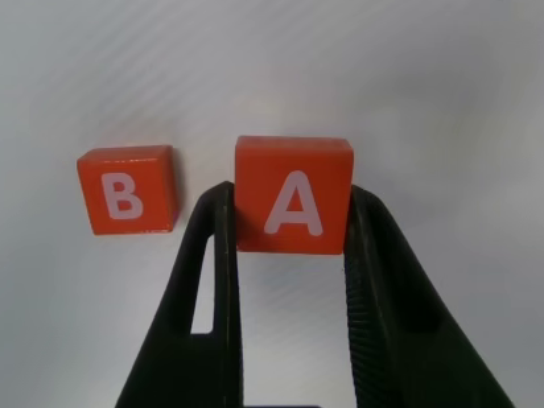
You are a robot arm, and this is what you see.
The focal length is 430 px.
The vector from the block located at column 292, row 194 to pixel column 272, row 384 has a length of 128 millimeters.
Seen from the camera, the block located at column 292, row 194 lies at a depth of 110 millimeters.
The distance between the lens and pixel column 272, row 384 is 201 millimeters.
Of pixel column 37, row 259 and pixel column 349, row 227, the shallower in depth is pixel column 349, row 227.
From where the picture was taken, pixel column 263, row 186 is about 109 millimeters away.
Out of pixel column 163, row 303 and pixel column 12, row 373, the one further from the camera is pixel column 12, row 373.
